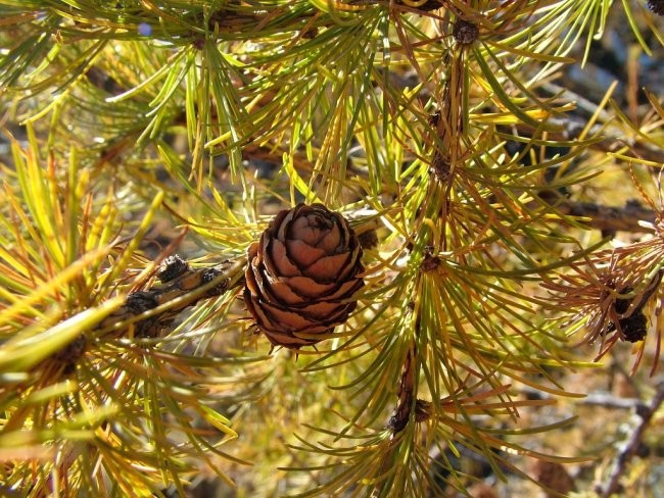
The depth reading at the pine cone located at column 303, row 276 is 8.3 inches.
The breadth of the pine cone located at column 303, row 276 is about 0.9 inches.
